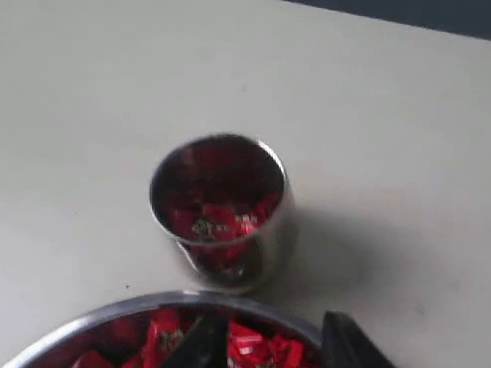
Width-wise, the cup at (x=260, y=256) comes in at 6.3 cm.
The depth of the cup at (x=260, y=256) is 24.0 cm.
